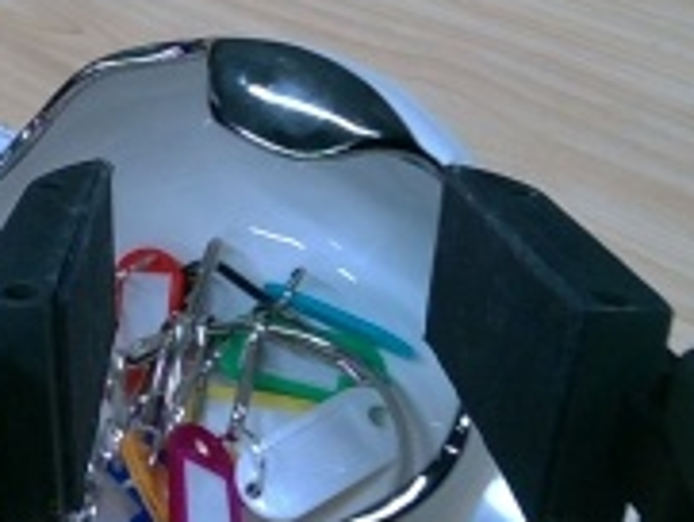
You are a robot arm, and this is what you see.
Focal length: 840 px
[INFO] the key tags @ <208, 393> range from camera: 220 mm.
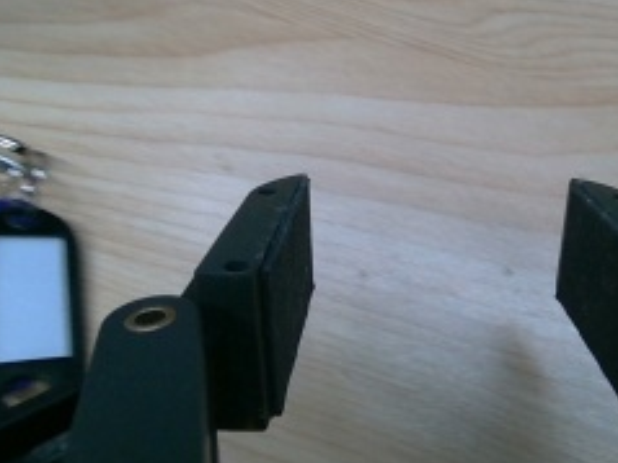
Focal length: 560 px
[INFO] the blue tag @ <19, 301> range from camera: 131 mm.
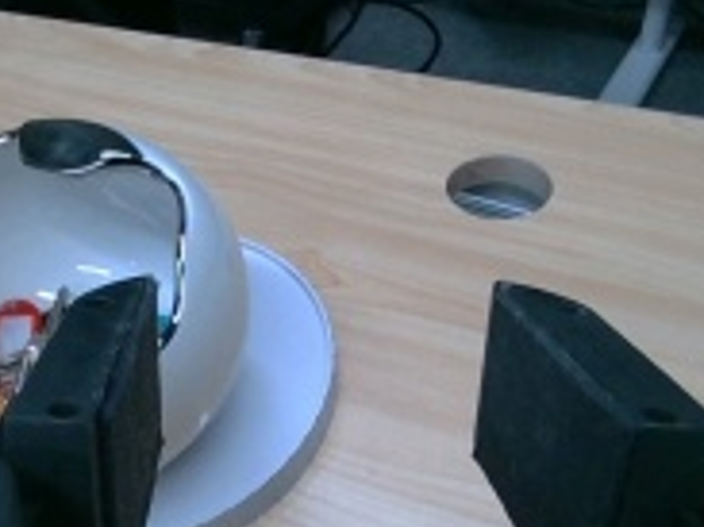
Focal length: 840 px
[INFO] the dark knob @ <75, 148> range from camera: 262 mm.
